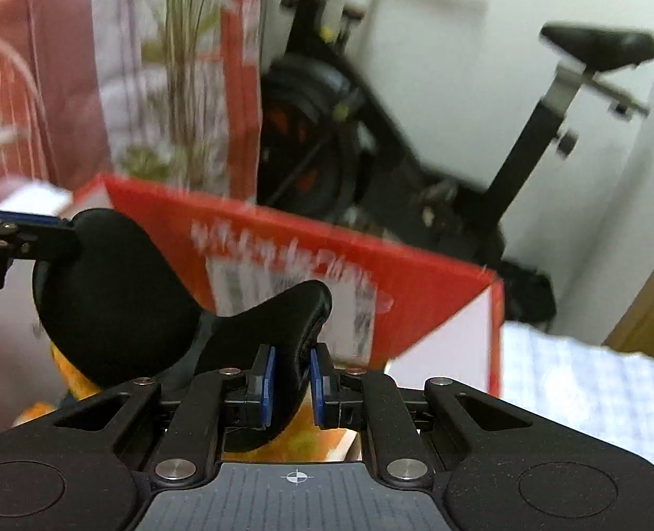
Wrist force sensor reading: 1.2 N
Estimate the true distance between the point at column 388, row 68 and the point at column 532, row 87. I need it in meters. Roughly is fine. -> Around 0.41 meters.
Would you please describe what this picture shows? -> A gripper is holding a black, curved, padded item that looks like an eye mask in front of a red box, with an exercise bike and a patterned curtain in the background.
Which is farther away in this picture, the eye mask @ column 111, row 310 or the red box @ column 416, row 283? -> My answer is the red box.
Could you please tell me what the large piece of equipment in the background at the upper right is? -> An exercise bike
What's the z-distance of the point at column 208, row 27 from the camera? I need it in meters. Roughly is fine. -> 0.65 meters, roughly.
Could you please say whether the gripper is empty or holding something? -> The gripper is holding a black, soft-looking item.
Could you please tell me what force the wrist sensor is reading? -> The wrist force sensor reads 1.2 N.
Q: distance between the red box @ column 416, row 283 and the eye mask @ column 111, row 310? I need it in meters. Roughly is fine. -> It's about 0.18 meters.
